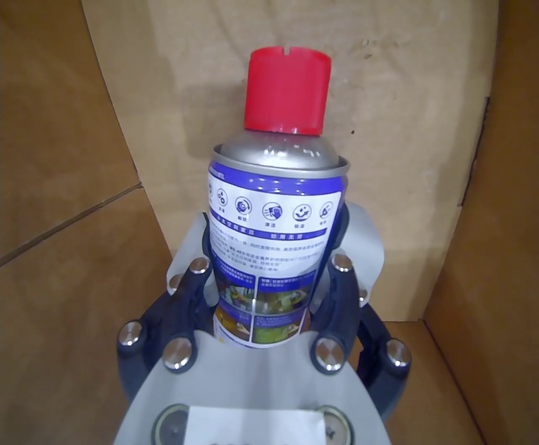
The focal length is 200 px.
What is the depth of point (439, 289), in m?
0.15
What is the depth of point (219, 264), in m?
0.09
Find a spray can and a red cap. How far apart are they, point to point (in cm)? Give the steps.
Spray can: pixel (278, 183), depth ~ 6.9 cm
Red cap: pixel (287, 88), depth ~ 6.9 cm
Offset in the image plane ~ 3.4 cm
Depth offset = 6.9 - 6.9 = 0.0 cm
Distance = sqrt(offset in the image plane**2 + depth offset**2) = sqrt(3.4**2 + 0.0**2) = 3.4 cm
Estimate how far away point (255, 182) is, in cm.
6.9
